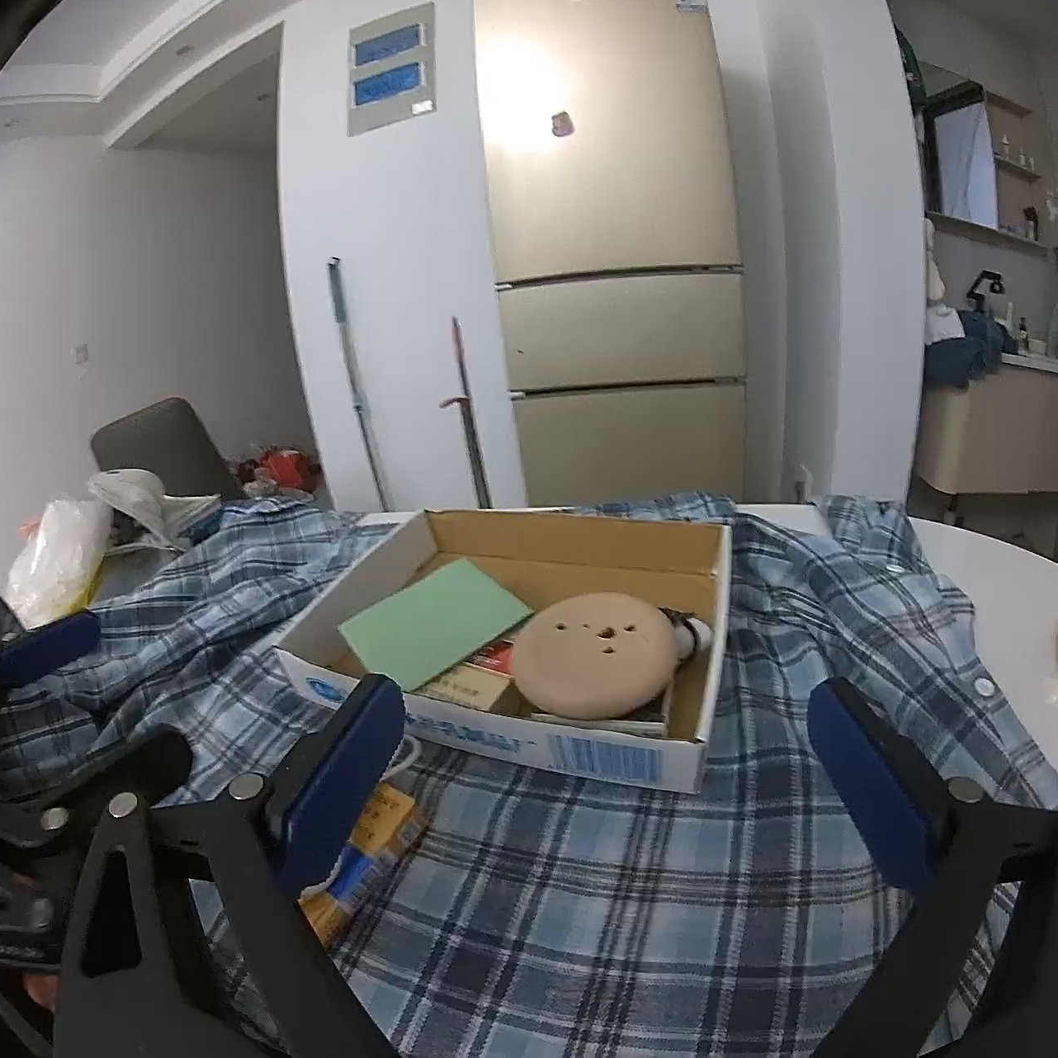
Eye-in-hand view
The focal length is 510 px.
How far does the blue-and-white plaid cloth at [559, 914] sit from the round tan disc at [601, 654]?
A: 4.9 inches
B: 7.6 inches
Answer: A
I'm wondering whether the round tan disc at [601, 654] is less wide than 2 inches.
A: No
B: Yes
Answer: A
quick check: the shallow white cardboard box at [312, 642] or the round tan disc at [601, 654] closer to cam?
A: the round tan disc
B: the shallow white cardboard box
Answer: A
